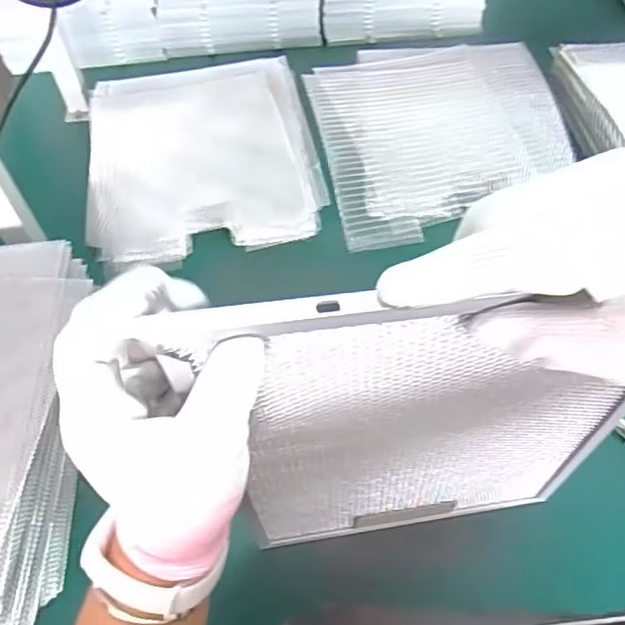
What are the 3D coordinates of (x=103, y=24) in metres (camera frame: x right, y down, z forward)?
(-0.318, -0.438, 0.886)

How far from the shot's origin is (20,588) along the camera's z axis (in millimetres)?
433

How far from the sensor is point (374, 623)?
46.8cm

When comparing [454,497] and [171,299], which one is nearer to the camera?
[171,299]

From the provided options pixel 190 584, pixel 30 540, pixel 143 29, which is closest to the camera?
pixel 190 584

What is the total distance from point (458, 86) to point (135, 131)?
1.444 ft

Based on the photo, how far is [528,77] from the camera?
2.631 feet

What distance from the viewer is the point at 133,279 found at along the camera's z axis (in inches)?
8.65

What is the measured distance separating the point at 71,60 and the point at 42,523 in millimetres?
651

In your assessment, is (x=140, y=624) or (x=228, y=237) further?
(x=228, y=237)

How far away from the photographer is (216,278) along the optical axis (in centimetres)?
71.7

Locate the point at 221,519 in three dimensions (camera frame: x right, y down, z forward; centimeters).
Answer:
(-4.1, 9.4, 26.4)

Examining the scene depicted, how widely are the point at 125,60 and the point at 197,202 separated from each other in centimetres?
38.6

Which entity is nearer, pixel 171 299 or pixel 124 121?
pixel 171 299

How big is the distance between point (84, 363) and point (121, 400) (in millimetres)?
22

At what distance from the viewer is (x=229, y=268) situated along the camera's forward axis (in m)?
0.715

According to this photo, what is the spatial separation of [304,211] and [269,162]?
0.275 feet

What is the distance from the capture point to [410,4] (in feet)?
2.977

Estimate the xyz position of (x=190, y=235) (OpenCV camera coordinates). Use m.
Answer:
(-0.148, -0.093, 0.705)

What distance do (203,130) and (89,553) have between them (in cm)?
60.7

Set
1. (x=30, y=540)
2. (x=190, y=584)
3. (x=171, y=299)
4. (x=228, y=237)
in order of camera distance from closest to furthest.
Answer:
1. (x=171, y=299)
2. (x=190, y=584)
3. (x=30, y=540)
4. (x=228, y=237)

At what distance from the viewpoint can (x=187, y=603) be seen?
0.927 feet

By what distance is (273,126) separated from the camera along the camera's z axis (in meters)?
0.769
